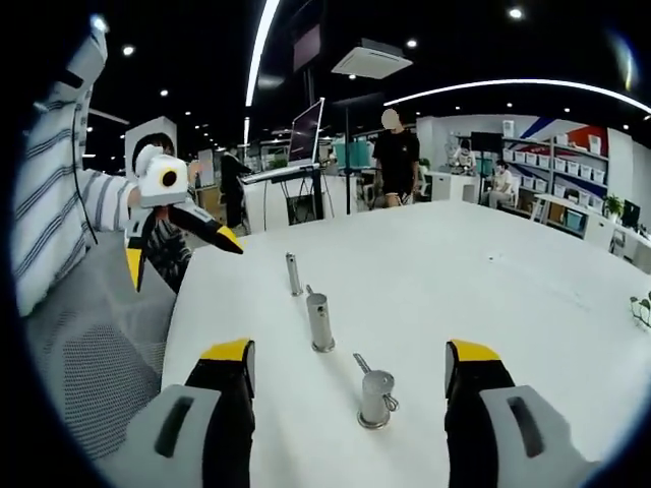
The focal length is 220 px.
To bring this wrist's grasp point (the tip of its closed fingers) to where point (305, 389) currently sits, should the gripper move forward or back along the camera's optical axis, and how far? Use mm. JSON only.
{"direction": "forward", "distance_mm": 41}

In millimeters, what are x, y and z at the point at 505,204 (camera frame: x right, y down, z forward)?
(3111, -830, 3112)

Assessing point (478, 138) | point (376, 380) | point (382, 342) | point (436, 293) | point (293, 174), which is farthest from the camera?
point (478, 138)

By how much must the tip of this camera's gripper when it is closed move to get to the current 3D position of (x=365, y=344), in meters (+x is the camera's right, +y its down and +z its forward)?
(0.025, 0.043, 0.095)

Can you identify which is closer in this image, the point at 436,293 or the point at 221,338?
the point at 221,338

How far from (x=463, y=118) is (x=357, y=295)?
630.2 centimetres

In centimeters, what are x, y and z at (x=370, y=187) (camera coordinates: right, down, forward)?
(38.8, -75.5, 256.0)

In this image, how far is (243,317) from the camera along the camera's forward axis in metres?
0.27

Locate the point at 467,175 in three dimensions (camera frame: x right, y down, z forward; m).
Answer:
(2.495, -1.435, 3.496)

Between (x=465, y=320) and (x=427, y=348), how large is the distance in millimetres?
73

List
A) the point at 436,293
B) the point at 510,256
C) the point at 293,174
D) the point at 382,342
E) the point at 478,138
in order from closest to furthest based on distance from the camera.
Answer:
the point at 382,342
the point at 436,293
the point at 510,256
the point at 293,174
the point at 478,138

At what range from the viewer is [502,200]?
306.3cm

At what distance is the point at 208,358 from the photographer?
0.341 feet

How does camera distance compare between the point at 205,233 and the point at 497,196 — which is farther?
the point at 497,196

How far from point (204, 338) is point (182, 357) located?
0.144 ft

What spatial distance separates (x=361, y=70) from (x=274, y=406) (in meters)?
3.91

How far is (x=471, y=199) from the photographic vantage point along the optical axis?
3.31 metres

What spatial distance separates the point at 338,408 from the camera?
0.15 m

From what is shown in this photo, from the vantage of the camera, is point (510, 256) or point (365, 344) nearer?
point (365, 344)

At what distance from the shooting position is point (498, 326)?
20.7cm

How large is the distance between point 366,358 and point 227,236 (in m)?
0.23

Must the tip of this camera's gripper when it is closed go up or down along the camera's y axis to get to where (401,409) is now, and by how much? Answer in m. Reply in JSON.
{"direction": "down", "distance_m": 0.075}

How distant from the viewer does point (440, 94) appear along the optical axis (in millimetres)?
3986

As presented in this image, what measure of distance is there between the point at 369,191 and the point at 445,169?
11.670ft

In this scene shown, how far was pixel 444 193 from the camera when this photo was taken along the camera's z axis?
123.50 inches

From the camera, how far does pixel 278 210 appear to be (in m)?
2.06

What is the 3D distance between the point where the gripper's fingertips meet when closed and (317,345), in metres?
0.10
